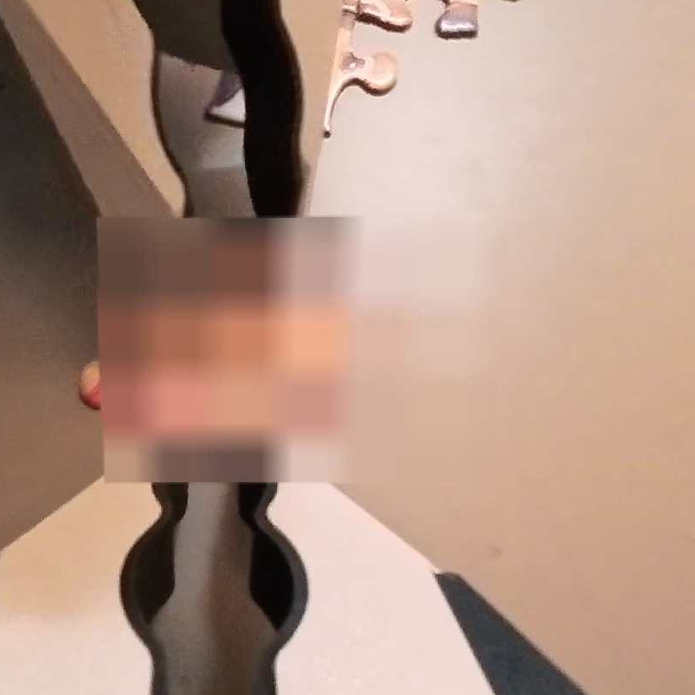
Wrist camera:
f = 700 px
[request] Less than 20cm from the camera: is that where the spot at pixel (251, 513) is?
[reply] yes
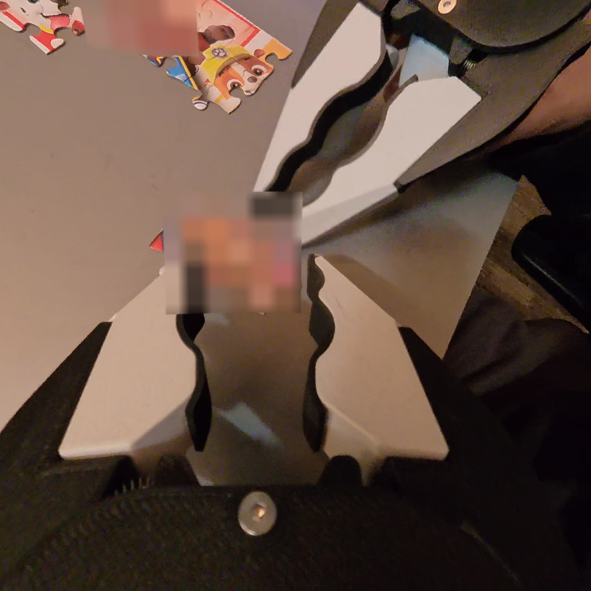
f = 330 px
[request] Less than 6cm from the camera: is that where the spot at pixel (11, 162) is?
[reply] no
